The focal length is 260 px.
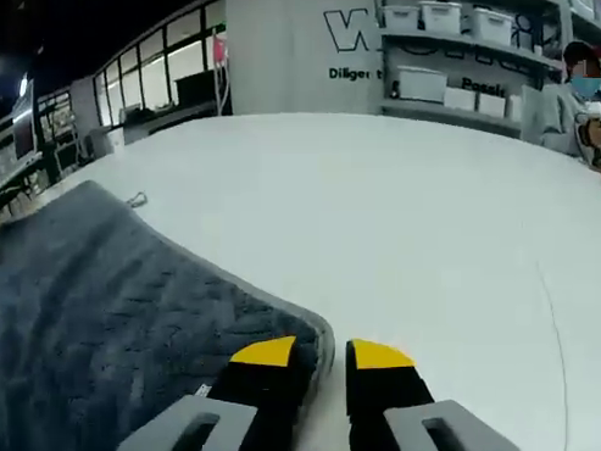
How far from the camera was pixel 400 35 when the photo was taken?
4.569 ft

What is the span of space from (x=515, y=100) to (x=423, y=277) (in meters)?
2.173

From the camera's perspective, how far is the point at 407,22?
1.346 metres

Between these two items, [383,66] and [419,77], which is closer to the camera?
[419,77]

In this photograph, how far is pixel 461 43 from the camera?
1.244m

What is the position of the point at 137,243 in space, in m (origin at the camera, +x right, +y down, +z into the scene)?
(-0.164, 0.018, 0.221)

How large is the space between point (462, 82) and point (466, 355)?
249.5 cm

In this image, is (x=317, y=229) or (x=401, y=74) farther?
(x=401, y=74)

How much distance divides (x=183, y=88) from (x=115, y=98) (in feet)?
9.820

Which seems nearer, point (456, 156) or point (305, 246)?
point (305, 246)

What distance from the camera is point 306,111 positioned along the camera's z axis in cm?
256.0

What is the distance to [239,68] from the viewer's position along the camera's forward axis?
244.0 cm

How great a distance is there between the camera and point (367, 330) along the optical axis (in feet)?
0.461

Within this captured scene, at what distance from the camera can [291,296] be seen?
0.171 m

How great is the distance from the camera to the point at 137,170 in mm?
501

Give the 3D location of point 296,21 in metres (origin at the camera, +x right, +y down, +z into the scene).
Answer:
(-0.070, -2.069, 2.016)

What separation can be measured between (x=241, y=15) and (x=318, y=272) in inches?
120.00

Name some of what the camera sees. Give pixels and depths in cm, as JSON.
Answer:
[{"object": "towel", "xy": [117, 296], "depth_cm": 16.1}]
